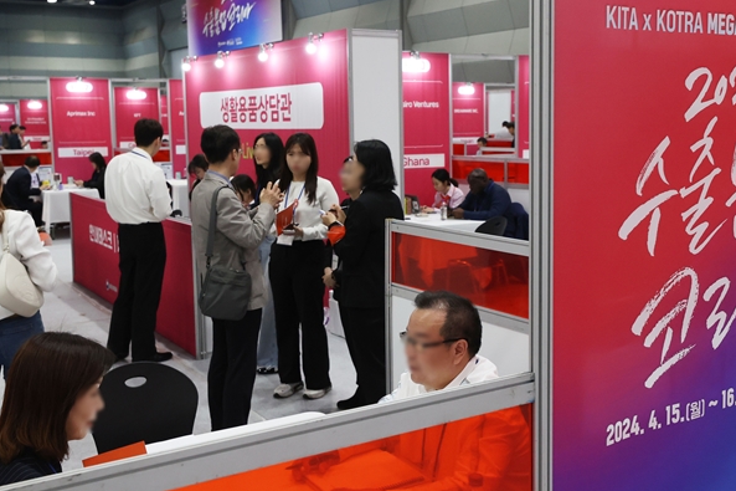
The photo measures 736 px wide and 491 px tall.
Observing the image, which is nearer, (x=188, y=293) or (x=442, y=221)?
(x=188, y=293)

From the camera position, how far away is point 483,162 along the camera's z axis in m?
9.43

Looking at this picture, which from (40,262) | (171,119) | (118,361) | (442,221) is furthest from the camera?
(171,119)

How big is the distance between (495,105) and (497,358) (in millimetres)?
14094

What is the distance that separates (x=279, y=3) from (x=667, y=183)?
46.2ft

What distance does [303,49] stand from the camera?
6.40 meters

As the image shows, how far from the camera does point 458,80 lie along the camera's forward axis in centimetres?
1274

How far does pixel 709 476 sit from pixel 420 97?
7713mm

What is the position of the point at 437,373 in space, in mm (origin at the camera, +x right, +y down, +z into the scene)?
(179, 327, 2057)

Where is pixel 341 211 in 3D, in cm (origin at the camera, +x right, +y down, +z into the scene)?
(-12, -16, 381)

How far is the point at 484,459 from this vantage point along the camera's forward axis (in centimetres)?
164

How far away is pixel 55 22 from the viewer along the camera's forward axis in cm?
2167

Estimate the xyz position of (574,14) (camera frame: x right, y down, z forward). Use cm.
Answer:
(40, -45, 152)

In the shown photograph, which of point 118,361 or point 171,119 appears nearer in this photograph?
point 118,361

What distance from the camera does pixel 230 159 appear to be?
3.77 metres

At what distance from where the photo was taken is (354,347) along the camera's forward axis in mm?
4017

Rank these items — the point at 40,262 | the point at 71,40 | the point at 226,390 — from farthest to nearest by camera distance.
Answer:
the point at 71,40 → the point at 226,390 → the point at 40,262

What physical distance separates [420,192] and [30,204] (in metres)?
4.95

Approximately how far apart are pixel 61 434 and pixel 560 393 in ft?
3.31

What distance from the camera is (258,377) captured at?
16.4 feet

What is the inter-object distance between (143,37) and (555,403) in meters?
21.4

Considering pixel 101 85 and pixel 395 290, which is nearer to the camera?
pixel 395 290

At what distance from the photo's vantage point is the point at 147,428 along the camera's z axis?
245 cm
